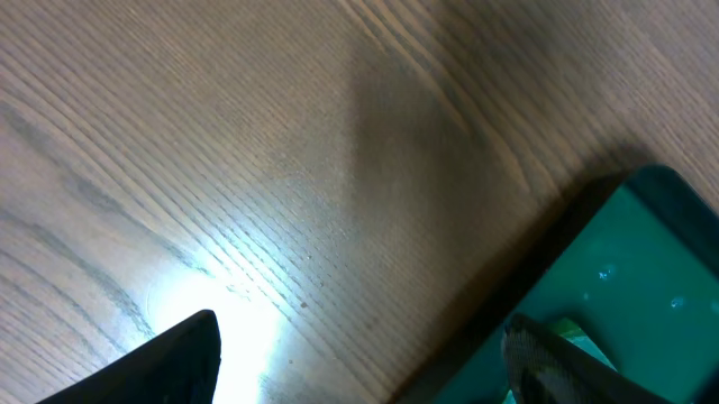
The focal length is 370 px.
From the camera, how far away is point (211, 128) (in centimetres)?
23.6

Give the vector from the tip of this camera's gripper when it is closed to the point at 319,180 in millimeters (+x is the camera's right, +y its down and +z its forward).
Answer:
(-27, -49, 148)

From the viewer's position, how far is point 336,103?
0.24 metres

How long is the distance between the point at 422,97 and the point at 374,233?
9.8 centimetres

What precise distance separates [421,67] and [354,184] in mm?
91

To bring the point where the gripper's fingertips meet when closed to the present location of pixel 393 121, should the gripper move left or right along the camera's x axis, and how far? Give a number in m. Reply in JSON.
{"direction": "right", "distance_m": 0.023}

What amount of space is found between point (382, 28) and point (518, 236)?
0.17m

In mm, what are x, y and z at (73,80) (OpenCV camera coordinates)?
(-181, -77, 227)

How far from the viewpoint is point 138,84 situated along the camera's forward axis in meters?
0.23

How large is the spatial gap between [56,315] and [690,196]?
1.357 ft

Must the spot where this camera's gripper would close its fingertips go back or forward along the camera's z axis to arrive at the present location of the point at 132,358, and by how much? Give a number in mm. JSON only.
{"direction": "back", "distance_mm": 29}

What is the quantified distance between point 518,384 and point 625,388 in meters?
0.03

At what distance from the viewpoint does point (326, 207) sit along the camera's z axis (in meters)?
0.24

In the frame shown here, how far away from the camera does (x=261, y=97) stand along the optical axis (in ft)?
0.78

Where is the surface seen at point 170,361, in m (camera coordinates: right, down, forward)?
(-0.038, 0.032, 0.072)

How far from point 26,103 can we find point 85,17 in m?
0.07

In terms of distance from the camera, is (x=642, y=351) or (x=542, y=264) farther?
(x=642, y=351)

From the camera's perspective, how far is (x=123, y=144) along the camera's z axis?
23.1cm

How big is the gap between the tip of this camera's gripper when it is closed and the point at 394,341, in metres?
0.17

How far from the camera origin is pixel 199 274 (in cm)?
24.0

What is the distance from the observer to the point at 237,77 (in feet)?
0.77

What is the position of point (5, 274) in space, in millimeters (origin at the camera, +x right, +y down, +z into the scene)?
(-226, 46, 230)

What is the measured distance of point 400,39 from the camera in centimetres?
24.3
